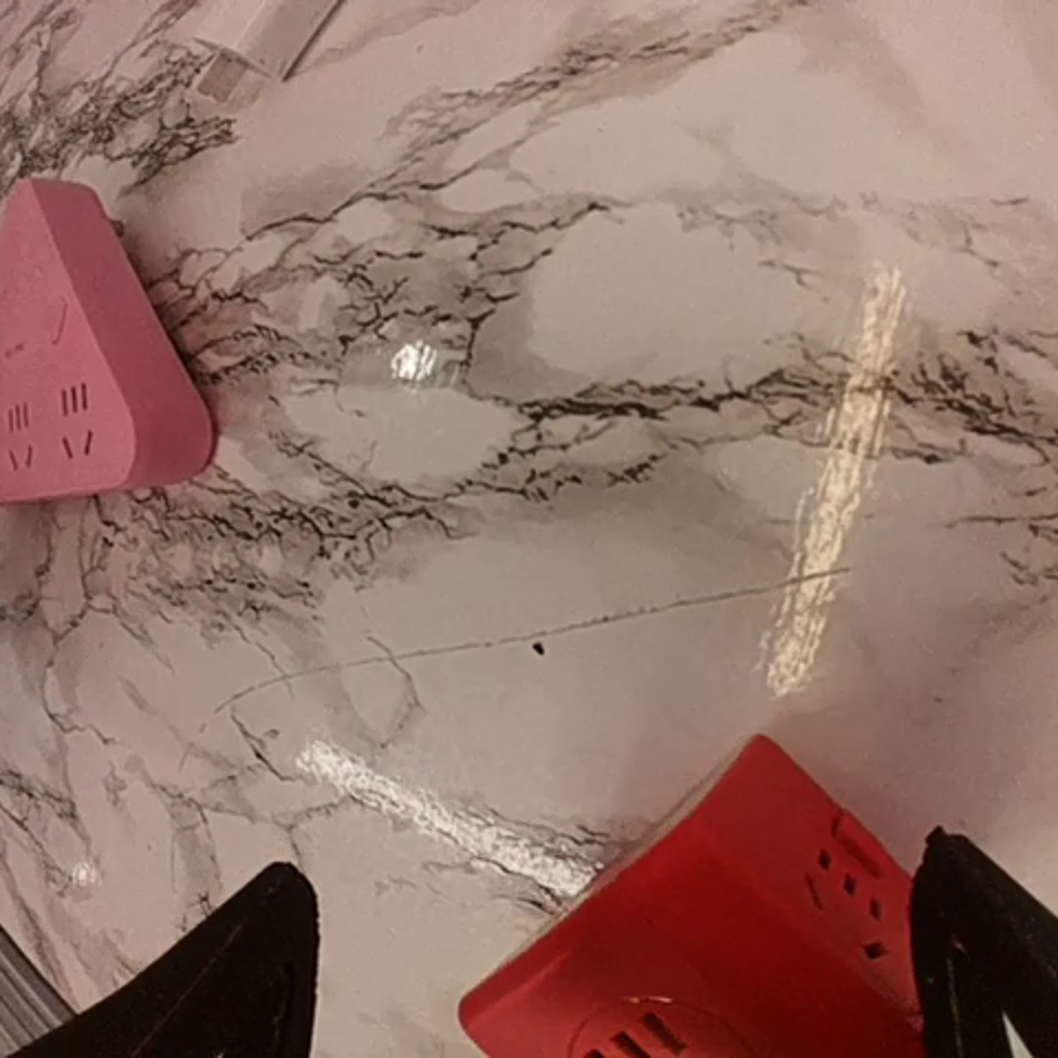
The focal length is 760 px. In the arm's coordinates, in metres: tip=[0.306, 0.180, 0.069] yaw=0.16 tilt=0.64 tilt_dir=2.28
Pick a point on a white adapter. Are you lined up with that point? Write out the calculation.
White adapter: at (265, 34)
Spot straight below the gripper: (619, 894)
Offset right in the picture ≈ -0.130 m
Offset up in the picture ≈ 0.220 m
Picture right, in the arm's axes = (cos(yaw), sin(yaw)) = (cos(0.16), sin(0.16)) = (0.987, 0.159)
Picture up, in the arm's axes = (-sin(yaw), cos(yaw)) = (-0.159, 0.987)
Move = offset right * picture right + offset up * picture up = -0.130 * (0.987, 0.159) + 0.220 * (-0.159, 0.987) = (-0.163, 0.196) m
Target = tip + move = (0.306, 0.180) + (-0.163, 0.196) = (0.143, 0.376) m
Distance to move = sqrt((-0.163)^2 + 0.196^2) = 0.255 m
Lined up (within 0.02 m)? 0.255 >= 0.02, so no
